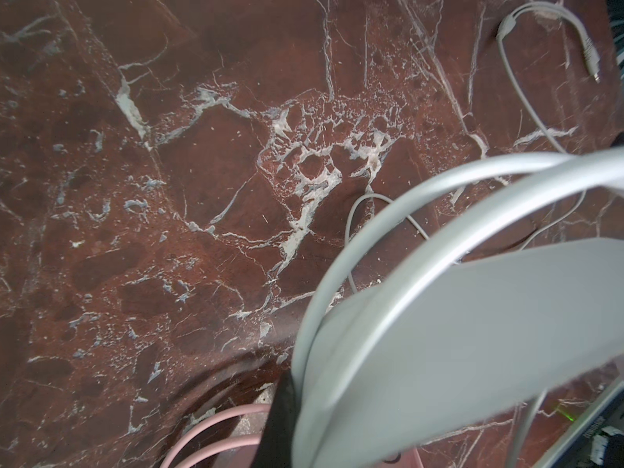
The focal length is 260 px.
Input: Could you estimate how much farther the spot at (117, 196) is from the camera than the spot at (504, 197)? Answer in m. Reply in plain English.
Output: The spot at (117, 196) is farther by 0.145 meters.
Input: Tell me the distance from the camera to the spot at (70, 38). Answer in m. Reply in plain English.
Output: Its depth is about 0.186 meters.
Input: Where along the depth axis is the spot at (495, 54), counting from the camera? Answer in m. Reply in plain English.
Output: About 0.330 meters from the camera.
